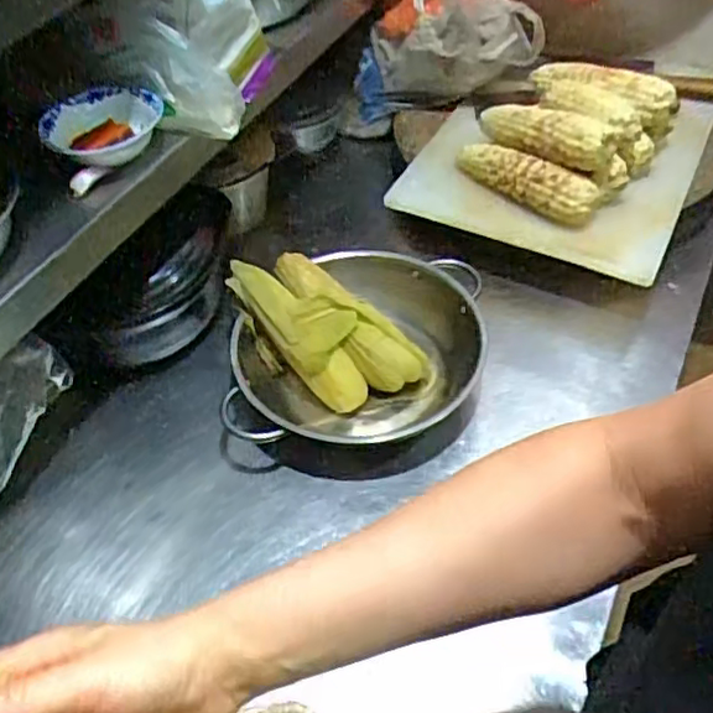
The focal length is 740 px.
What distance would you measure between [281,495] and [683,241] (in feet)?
2.024

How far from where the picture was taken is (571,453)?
353 mm

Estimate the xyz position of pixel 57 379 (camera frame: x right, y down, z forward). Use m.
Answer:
(-0.308, 0.024, 0.758)

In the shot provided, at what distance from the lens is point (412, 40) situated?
1.006 meters

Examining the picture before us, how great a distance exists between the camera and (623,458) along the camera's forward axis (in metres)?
0.337

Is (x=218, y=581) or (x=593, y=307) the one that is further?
(x=593, y=307)

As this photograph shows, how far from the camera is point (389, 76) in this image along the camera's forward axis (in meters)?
1.080

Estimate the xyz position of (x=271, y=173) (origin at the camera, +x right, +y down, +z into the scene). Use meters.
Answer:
(-0.117, -0.252, 1.018)

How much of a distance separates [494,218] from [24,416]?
573mm

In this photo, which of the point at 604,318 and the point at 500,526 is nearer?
the point at 500,526

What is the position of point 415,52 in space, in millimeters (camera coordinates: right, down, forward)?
(81, -421, 1020)

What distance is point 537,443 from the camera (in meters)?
0.371

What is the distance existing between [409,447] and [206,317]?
0.291 meters

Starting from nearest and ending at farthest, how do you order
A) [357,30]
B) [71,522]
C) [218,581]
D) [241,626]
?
[241,626] < [218,581] < [71,522] < [357,30]

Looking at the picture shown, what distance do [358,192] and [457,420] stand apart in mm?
525

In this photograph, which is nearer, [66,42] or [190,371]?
[66,42]

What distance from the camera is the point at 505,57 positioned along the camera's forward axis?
1.062 metres

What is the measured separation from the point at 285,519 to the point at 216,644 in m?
0.394

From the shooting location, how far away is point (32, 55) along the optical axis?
650mm

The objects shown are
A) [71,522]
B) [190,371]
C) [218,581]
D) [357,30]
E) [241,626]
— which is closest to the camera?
[241,626]

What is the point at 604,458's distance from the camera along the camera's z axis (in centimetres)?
34.3

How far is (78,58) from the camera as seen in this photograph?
667mm

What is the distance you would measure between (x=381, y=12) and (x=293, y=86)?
0.506 feet
